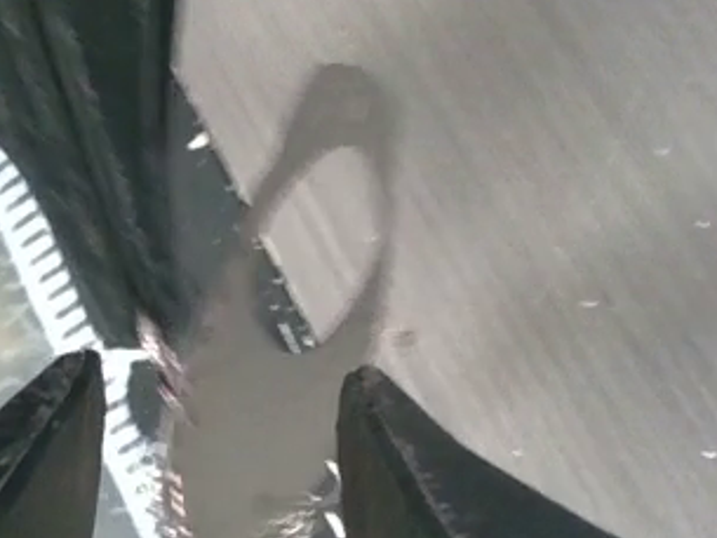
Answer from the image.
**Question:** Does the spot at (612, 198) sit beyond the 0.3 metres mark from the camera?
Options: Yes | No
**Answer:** Yes

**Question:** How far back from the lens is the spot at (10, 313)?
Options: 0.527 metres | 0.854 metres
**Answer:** 0.527 metres

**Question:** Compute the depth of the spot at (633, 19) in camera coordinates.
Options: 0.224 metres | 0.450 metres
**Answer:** 0.450 metres

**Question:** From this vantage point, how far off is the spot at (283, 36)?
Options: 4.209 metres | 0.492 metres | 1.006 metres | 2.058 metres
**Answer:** 0.492 metres

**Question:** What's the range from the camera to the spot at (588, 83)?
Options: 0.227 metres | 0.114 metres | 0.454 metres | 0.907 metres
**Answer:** 0.454 metres

